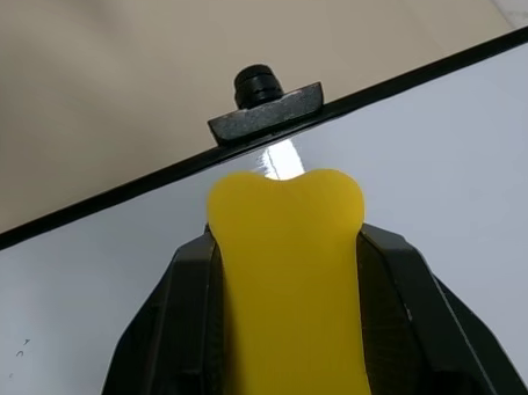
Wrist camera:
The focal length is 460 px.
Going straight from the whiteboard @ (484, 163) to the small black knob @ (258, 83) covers 0.06 m.
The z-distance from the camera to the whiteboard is 0.11 m.
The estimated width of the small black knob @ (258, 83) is 0.01 m.
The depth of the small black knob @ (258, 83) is 0.11 m.
